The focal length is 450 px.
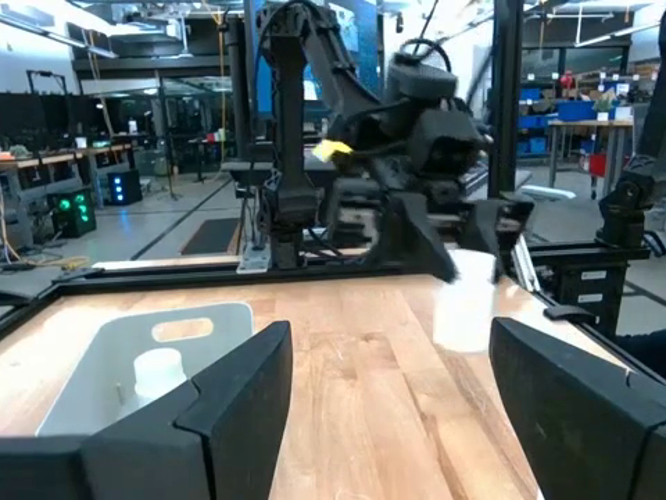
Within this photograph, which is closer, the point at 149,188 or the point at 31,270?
the point at 31,270

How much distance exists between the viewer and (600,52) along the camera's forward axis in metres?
4.500

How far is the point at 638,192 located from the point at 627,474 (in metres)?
0.785

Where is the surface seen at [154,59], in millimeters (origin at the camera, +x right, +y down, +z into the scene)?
(-1836, -1967, 4687)

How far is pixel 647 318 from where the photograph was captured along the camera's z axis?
7.017 ft

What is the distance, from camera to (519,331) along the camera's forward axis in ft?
0.304

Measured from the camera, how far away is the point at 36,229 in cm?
379.4

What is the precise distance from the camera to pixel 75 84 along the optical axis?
4677 millimetres

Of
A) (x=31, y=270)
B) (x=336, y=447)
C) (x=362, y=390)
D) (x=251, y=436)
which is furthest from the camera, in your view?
(x=31, y=270)

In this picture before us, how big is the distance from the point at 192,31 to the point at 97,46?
97.7 cm

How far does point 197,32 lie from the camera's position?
4628 mm

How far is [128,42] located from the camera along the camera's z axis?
464.1 cm

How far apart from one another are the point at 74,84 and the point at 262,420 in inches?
219.01

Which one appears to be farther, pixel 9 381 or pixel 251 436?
pixel 9 381

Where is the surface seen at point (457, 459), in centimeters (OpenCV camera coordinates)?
(9.5, 16.0, 33.9)

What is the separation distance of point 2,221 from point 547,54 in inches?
205.76

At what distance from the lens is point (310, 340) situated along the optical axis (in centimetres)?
53.3

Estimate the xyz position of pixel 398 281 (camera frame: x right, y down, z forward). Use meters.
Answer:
(0.104, 0.049, 0.706)

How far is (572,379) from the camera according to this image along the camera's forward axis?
7.2 cm

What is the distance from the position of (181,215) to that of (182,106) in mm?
1324

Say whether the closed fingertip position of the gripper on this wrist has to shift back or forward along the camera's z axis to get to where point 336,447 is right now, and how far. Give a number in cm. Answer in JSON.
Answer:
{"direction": "forward", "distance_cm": 25.1}

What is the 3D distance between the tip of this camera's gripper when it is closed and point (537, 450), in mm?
40

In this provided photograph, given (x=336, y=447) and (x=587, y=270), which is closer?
(x=336, y=447)

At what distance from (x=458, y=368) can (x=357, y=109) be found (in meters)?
0.296

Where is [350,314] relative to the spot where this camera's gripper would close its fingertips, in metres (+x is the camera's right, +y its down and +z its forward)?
(0.010, 0.066, 0.492)

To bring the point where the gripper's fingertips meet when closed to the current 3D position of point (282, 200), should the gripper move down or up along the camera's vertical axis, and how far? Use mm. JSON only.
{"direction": "up", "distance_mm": 95}

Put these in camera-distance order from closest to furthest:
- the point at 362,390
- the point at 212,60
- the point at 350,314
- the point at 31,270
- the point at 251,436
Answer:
1. the point at 251,436
2. the point at 362,390
3. the point at 350,314
4. the point at 31,270
5. the point at 212,60
